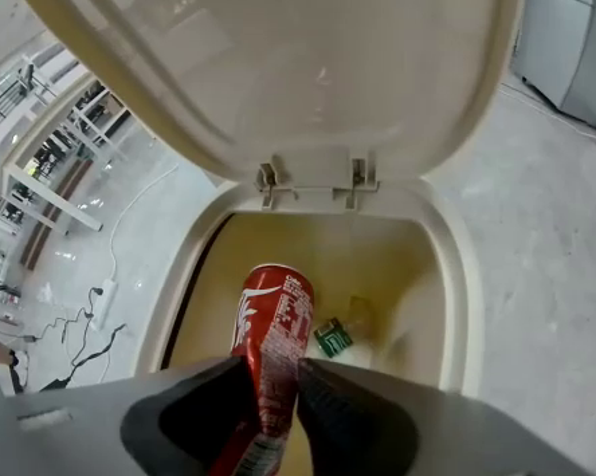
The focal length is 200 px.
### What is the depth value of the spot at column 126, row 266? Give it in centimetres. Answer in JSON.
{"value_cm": 74.6}

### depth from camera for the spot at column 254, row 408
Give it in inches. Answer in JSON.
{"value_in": 3.5}

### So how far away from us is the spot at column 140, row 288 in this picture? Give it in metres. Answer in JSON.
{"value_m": 0.656}

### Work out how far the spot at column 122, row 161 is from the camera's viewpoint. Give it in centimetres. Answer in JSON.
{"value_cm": 148.6}

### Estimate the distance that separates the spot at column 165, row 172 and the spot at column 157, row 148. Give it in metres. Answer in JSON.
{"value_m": 0.497}

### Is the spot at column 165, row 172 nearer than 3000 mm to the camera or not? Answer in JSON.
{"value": true}

